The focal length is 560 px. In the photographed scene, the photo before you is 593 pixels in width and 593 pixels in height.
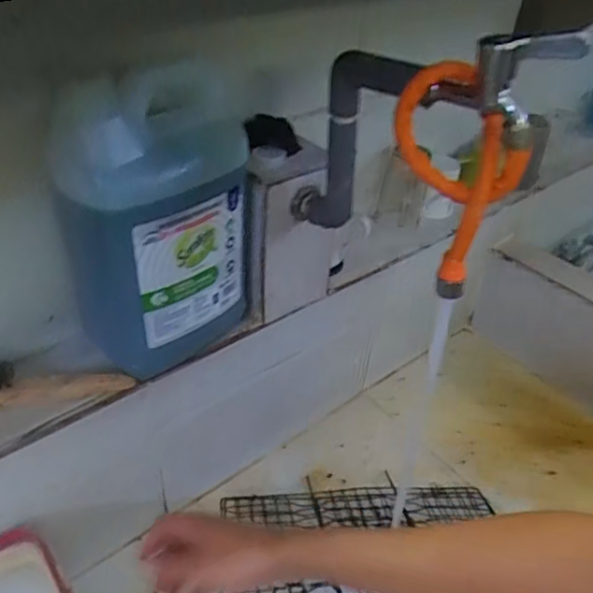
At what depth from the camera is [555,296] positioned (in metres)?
1.058

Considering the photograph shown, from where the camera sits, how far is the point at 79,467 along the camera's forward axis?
63.6 centimetres

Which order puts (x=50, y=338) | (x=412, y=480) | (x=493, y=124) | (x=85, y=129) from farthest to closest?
(x=412, y=480), (x=50, y=338), (x=85, y=129), (x=493, y=124)

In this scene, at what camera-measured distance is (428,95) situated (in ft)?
1.318

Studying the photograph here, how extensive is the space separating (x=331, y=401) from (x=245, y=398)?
207 mm

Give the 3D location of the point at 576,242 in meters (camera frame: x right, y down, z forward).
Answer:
(0.604, -0.116, 1.202)

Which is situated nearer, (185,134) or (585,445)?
(185,134)

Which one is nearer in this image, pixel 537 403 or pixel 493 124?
pixel 493 124

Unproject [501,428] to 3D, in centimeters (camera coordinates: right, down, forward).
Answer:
(34.7, 22.4, 94.2)

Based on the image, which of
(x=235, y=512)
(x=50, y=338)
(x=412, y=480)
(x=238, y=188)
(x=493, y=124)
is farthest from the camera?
(x=412, y=480)

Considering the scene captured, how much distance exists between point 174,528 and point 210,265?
0.248 metres

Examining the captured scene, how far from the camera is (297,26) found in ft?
1.577

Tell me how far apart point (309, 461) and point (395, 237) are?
37.0 centimetres

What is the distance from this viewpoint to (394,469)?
2.876ft

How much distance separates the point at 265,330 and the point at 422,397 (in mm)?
405

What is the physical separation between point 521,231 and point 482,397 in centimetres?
31.4

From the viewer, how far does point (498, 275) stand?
1056mm

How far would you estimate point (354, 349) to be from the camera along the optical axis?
917mm

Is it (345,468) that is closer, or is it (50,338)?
(50,338)

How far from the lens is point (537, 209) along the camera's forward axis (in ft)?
3.332

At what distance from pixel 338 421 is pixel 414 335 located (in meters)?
0.207

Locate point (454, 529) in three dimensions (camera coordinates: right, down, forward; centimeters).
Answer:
(11.9, 17.7, 42.2)

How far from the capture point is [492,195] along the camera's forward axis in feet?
1.405
